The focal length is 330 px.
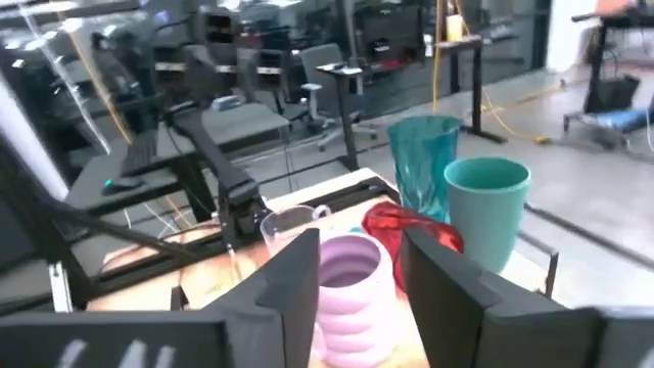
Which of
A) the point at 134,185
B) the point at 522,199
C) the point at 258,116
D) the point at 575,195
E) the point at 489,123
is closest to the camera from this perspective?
the point at 522,199

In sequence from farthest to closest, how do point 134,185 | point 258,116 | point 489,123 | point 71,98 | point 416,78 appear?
point 416,78 → point 489,123 → point 71,98 → point 258,116 → point 134,185

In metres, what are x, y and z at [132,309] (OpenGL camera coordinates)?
(-0.402, -0.250, -0.654)

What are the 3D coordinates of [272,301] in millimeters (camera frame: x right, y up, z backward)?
(-11, -21, -60)

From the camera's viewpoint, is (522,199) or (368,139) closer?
(522,199)

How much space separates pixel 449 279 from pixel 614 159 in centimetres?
340.7

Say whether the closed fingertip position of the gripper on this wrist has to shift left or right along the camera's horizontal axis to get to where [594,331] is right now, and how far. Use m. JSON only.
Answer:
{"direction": "right", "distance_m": 0.019}

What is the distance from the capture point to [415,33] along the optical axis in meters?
2.356

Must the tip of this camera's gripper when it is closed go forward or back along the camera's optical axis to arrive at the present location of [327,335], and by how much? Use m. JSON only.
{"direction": "forward", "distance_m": 0.176}

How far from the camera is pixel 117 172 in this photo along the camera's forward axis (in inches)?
46.90

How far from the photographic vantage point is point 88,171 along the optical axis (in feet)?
4.154

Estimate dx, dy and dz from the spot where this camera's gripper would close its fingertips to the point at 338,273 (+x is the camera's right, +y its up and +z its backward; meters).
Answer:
(-0.006, -0.071, -0.224)

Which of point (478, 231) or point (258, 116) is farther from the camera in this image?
point (258, 116)

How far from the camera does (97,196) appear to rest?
102.8 cm

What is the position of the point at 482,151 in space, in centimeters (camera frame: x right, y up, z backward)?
(139.7, 30.0, -309.7)

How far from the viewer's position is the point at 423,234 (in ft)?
0.323

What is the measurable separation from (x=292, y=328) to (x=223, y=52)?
1.704 ft

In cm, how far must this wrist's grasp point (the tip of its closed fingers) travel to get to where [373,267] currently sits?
21.4

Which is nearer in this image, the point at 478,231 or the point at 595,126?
the point at 478,231

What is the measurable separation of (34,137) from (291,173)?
225.0 cm

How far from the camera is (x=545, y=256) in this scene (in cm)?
36.2

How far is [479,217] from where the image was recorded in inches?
13.55

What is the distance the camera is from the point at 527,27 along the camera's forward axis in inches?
168.21

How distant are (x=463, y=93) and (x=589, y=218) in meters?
2.888

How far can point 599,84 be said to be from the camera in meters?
2.839

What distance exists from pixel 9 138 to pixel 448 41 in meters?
3.761

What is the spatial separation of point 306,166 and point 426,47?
1.562 meters
